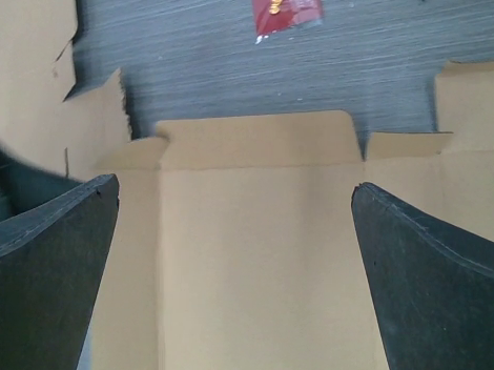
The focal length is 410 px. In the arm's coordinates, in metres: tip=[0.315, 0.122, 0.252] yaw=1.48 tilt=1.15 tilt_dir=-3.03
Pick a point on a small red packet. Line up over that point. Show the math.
Small red packet: pixel (287, 1)
Going straight down, the gripper lands at: (349, 217)
Error right in the picture ≈ -0.048 m
Error up in the picture ≈ 0.216 m
Picture right, in the arm's axes = (cos(yaw), sin(yaw)) = (cos(1.48), sin(1.48)) = (0.091, 0.996)
Picture up, in the arm's axes = (-sin(yaw), cos(yaw)) = (-0.996, 0.091)
Move = error right × picture right + error up × picture up = -0.048 × (0.091, 0.996) + 0.216 × (-0.996, 0.091) = (-0.220, -0.028) m
New position = tip + move = (0.315, 0.122) + (-0.220, -0.028) = (0.095, 0.094) m
Distance to move = √((-0.220)² + (-0.028)²) = 0.222 m
Lined up to begin with (within 0.02 m)? 0.222 ≥ 0.02, so no
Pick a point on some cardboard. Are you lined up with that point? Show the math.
Cardboard: pixel (233, 292)
Going straight down, the gripper lands at: (349, 217)
Error right in the picture ≈ -0.110 m
Error up in the picture ≈ -0.068 m
Picture right, in the arm's axes = (cos(yaw), sin(yaw)) = (cos(1.48), sin(1.48)) = (0.091, 0.996)
Picture up, in the arm's axes = (-sin(yaw), cos(yaw)) = (-0.996, 0.091)
Move = error right × picture right + error up × picture up = -0.110 × (0.091, 0.996) + (-0.068) × (-0.996, 0.091) = (0.058, -0.116) m
New position = tip + move = (0.315, 0.122) + (0.058, -0.116) = (0.373, 0.006) m
Distance to move = √(0.058² + (-0.116)²) = 0.130 m
Lined up (within 0.02 m)? 0.130 ≥ 0.02, so no
